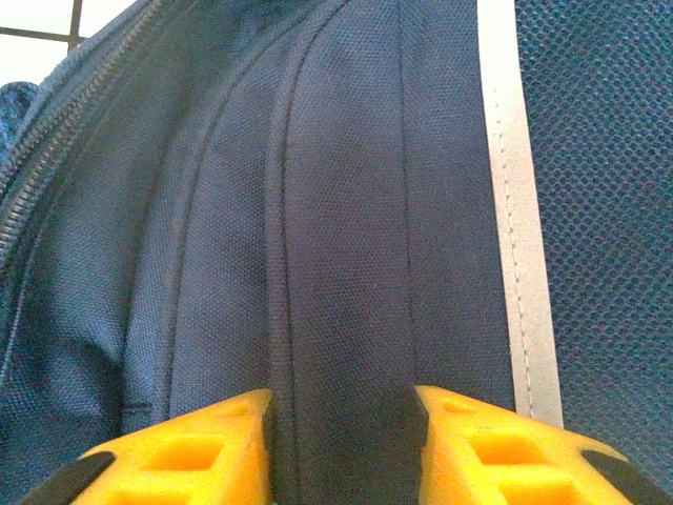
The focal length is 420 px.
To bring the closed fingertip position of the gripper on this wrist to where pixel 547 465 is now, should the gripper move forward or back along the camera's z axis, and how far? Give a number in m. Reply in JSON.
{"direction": "back", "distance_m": 0.033}

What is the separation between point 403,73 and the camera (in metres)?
0.109

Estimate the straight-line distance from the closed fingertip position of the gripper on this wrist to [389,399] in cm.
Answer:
1.1

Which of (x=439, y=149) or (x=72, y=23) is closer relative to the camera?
(x=439, y=149)

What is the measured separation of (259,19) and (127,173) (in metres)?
0.053

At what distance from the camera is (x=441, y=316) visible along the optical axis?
0.102 meters

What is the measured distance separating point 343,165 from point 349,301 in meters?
0.032

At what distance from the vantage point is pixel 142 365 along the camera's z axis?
10.2 cm

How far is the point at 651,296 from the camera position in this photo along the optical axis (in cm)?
10.0

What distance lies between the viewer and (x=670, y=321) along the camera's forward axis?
0.099 meters

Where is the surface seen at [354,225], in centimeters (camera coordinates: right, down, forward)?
(0.4, -0.7, 10.0)

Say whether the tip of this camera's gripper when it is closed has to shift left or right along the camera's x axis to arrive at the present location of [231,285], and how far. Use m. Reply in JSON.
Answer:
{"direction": "left", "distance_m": 0.027}

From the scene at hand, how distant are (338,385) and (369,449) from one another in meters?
0.017

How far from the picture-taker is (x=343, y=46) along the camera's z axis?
0.342 feet

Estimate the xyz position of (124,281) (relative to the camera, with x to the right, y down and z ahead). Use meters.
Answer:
(-0.054, 0.006, 0.106)

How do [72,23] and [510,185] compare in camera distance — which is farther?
[72,23]

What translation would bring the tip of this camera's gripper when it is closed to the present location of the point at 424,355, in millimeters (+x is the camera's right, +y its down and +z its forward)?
(19, -11, 8)

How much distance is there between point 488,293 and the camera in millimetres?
102

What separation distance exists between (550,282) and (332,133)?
64 millimetres

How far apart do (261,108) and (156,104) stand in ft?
0.088

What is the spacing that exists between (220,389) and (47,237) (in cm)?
5.5

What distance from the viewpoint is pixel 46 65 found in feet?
0.562

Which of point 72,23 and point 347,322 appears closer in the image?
point 347,322

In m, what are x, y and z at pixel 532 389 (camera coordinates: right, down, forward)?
(0.046, 0.031, 0.097)

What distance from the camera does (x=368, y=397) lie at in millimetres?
95
